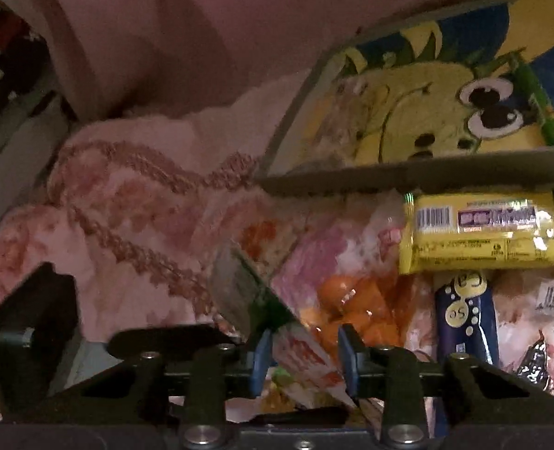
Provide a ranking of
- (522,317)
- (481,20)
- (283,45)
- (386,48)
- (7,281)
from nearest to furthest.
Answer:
(522,317) < (481,20) < (386,48) < (7,281) < (283,45)

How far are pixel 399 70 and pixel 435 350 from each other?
1.072ft

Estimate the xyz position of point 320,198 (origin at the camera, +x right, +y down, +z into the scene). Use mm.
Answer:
(44, -27, 352)

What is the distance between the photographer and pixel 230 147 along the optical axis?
0.531 m

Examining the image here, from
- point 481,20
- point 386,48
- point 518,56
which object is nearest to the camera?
point 518,56

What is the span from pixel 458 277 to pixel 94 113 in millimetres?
1085

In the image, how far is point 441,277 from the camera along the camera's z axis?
202 millimetres

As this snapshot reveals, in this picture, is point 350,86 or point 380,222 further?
point 350,86

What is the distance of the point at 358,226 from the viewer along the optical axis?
289 millimetres

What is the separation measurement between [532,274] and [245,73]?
0.740m

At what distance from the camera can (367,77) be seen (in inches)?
14.22

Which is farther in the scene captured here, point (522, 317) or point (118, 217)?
point (118, 217)

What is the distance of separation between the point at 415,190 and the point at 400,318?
4.20 inches

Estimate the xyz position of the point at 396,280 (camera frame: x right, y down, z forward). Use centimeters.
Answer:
(8.4, 3.9, 23.4)

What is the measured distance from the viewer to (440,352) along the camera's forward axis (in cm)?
17.9

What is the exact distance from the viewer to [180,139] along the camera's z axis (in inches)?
24.47

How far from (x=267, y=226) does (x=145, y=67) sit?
2.423 feet

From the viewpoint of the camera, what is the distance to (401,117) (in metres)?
0.318

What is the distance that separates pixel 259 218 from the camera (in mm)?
373

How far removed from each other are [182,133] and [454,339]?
0.585 metres

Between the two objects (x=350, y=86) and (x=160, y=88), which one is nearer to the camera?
(x=350, y=86)

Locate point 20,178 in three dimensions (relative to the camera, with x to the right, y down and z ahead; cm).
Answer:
(-68.8, -13.7, 73.7)

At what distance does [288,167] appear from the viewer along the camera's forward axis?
409mm
